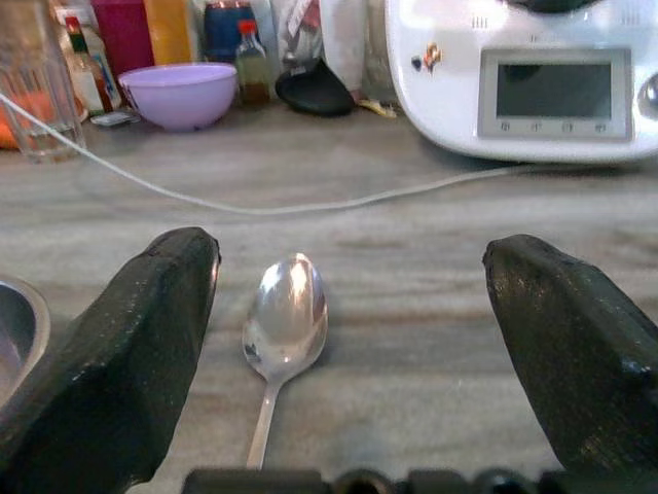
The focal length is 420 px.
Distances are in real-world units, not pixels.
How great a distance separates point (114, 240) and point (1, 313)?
0.112 m

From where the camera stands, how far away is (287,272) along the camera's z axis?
211 mm

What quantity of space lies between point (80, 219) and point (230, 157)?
0.156 metres

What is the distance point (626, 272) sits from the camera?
23.7 cm

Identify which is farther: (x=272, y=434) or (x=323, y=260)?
(x=323, y=260)

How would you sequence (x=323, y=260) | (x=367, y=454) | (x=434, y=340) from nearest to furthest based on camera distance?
(x=367, y=454)
(x=434, y=340)
(x=323, y=260)

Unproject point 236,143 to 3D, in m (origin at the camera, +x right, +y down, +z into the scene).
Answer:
(-0.104, -0.109, 0.467)

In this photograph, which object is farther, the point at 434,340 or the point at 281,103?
the point at 281,103

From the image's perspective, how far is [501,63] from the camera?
36.1cm

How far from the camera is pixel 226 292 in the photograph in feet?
0.763

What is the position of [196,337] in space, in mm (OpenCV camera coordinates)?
(-27, 20, 86)

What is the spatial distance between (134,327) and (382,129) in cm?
46.1

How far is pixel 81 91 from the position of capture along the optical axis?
54.6 centimetres

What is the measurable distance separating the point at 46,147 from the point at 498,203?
444 millimetres

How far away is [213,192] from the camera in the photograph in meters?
0.352

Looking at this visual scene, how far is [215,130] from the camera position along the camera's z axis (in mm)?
515

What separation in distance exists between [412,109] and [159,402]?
1.135 ft

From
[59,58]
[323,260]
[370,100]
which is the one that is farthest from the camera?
[370,100]

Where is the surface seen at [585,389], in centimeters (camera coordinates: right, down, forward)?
(4.1, 2.4, 6.6)

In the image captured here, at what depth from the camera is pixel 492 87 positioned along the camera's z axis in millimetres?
358

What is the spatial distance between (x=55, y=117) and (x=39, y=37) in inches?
2.94

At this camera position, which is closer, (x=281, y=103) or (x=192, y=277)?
(x=192, y=277)

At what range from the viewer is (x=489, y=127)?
13.87 inches
